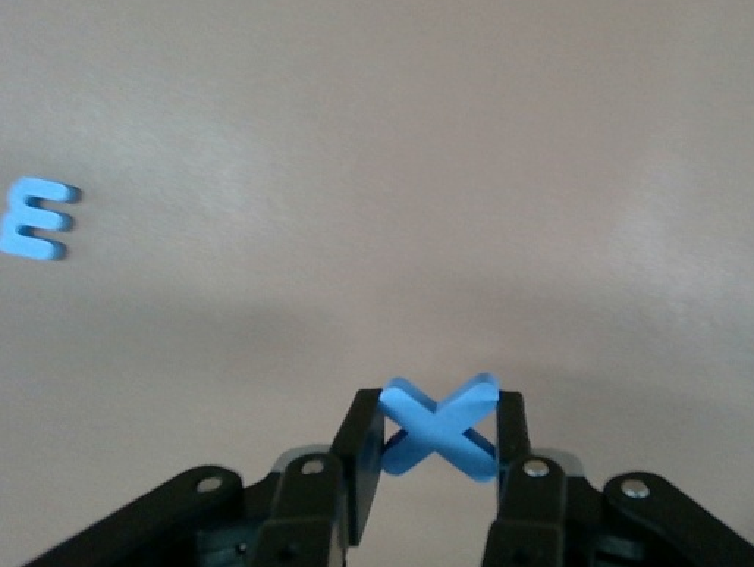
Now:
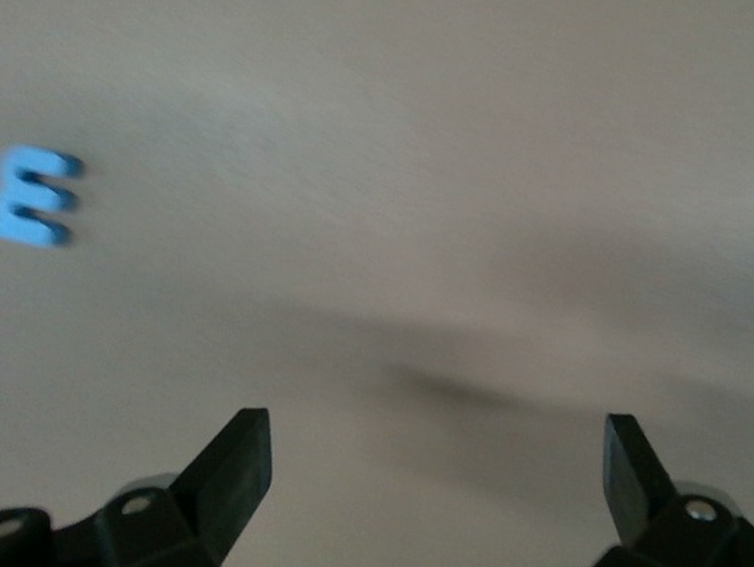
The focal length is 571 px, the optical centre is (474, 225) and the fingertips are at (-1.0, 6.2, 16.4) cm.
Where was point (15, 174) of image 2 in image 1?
[22, 199]
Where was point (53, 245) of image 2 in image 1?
[51, 259]
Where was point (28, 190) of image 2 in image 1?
[32, 213]
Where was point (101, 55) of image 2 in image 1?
[103, 105]
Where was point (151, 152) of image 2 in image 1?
[144, 183]
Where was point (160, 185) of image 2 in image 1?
[150, 210]
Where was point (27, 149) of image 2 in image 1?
[34, 179]
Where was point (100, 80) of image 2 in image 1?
[101, 125]
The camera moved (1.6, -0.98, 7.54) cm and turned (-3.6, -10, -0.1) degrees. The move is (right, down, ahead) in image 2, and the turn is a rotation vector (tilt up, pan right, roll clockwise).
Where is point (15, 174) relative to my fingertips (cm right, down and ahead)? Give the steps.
Match in image 1: (22, 199)
Lens distortion: small
Without the rotation = (22, 199) rotated by (3.6, 10, 0.1) degrees = (164, 167)
Parallax in x = 164 − 15 = 149 px
Pixels from centre = 164 − 474 = -310 px
Depth = (focal length × move right − pixels from centre × move ahead) ÷ parallax = (571 × 1.6 − (-310) × 7.54) ÷ 149 = (913.6 − (-2337.4)) ÷ 149 = 3251 ÷ 149 = 21.8 cm
Right of the camera ≈ -17.7 cm
Down from the camera ≈ -2.0 cm
From the fingertips = (right, down, depth) − fingertips = (-17.7, -2.0, 21.8) − (-1.0, 6.2, 16.4) = (-16.7, -8.2, 5.4) cm
Between the fingers? no
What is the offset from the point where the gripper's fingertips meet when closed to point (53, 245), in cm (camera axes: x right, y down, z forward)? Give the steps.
Match in image 1: (51, 259)
Lens distortion: small
Without the rotation = (51, 259) rotated by (3.6, 10, 0.1) degrees = (189, 221)
Parallax in x = 189 − 53 = 136 px
Pixels from centre = 189 − 474 = -285 px
Depth = (focal length × move right − pixels from centre × move ahead) ÷ parallax = (571 × 1.6 − (-285) × 7.54) ÷ 136 = (913.6 − (-2148.9)) ÷ 136 = 3062.5 ÷ 136 = 22.5 cm
Right of the camera ≈ -16.8 cm
Down from the camera ≈ 0.8 cm
From the fingertips = (right, down, depth) − fingertips = (-16.8, 0.8, 22.5) − (-1.0, 6.2, 16.4) = (-15.8, -5.4, 6.1) cm
Between the fingers? no
